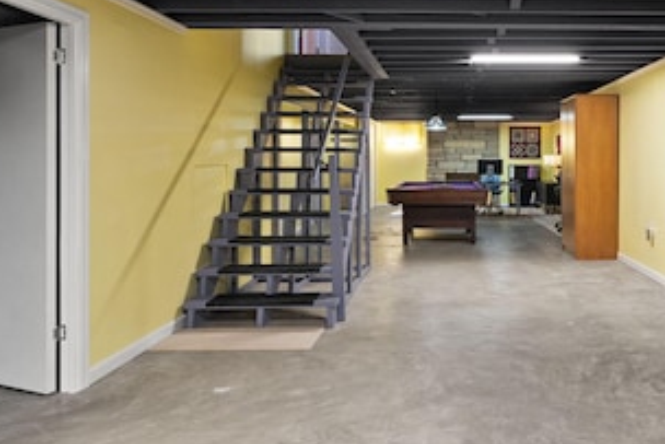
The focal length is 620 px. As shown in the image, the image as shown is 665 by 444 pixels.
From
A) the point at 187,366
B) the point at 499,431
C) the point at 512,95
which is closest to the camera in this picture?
the point at 499,431

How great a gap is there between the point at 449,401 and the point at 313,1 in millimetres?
2561

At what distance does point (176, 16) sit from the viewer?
4684 millimetres

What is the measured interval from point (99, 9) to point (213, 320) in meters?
2.58

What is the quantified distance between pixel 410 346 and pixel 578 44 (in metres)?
3.12

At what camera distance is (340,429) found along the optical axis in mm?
3139

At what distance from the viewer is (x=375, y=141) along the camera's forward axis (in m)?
15.4

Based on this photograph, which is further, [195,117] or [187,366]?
[195,117]

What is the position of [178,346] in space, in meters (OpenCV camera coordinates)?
(-1.01, 0.83, 4.75)

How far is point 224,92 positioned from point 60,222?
89.5 inches

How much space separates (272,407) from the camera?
11.5ft

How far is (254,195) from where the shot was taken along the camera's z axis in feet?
20.4

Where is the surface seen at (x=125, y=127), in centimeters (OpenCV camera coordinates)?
(-127, -63, 429)

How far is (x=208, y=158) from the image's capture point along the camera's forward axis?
554 centimetres

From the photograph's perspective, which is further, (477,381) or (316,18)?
(316,18)

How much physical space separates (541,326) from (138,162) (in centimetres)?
312

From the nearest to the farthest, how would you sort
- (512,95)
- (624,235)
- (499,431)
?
(499,431) < (624,235) < (512,95)

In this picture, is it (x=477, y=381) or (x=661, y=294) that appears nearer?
(x=477, y=381)

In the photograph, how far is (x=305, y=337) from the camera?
479cm

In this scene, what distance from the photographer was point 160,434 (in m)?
3.28

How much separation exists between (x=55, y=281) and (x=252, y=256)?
2587 millimetres

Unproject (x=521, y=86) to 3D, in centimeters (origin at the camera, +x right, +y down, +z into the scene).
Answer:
(288, -206, 898)

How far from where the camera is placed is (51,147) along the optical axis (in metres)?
3.79
